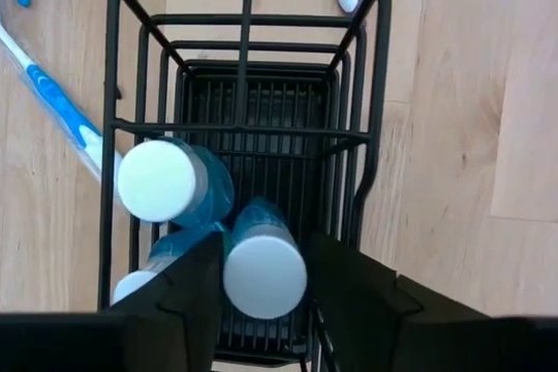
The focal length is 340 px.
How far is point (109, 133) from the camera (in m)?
0.091
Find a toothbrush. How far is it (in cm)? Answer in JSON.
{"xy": [84, 134], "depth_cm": 18.6}
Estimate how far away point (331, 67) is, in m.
0.154
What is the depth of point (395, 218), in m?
0.184
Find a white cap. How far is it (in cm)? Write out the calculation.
Pixel: (266, 279)
Opposite edges: (223, 277), (306, 277)
Span in the image = 306 - 223 = 83 px
Physical span ≈ 2.2 cm
Distance = focal length · physical span / span in the image = 340 · 2.2 / 83 = 9.0 cm
